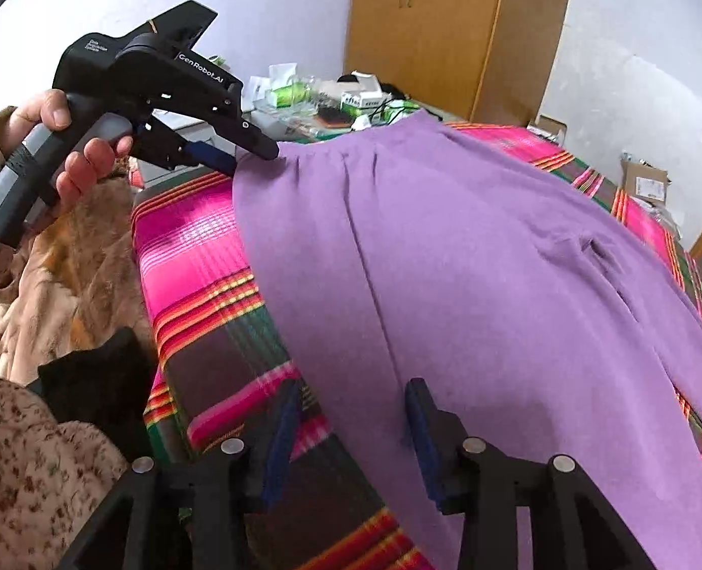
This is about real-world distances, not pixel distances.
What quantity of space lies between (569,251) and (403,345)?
0.149 meters

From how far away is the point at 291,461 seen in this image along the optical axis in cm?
10.5

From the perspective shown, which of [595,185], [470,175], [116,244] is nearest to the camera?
[470,175]

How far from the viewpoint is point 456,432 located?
0.082 metres

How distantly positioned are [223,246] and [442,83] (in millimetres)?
1139

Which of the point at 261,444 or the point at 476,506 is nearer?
the point at 476,506

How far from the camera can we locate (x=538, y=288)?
0.165 m

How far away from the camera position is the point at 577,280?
6.92 inches

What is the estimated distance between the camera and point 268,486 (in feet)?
0.214

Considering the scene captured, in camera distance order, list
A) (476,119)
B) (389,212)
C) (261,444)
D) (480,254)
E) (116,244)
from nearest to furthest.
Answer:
1. (261,444)
2. (480,254)
3. (389,212)
4. (116,244)
5. (476,119)

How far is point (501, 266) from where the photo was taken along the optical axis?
0.176m

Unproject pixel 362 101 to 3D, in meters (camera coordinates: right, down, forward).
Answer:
(0.027, -0.479, 0.707)

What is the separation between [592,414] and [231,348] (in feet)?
0.611

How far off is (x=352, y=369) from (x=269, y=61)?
152.8cm

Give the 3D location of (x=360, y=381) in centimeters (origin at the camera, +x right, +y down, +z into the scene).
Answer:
(0.4, 4.1, 12.8)

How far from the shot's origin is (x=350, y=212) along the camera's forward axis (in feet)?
0.684

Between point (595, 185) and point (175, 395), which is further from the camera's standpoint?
point (595, 185)

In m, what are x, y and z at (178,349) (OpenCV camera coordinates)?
(-0.087, 0.031, 0.136)

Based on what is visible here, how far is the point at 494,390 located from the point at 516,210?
0.549 feet

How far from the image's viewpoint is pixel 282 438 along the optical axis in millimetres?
85

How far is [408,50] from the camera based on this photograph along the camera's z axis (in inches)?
38.67

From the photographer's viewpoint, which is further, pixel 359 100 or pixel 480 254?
pixel 359 100

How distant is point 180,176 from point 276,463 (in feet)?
0.910
